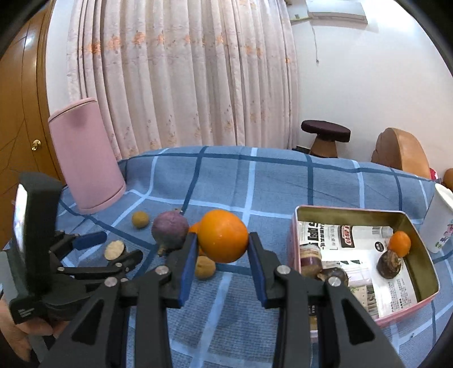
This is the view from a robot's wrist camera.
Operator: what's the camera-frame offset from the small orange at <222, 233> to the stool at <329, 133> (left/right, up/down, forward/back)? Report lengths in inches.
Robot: 46.0 to the right, 26.6 up, 55.9 forward
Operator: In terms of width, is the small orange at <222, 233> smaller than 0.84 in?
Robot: Nope.
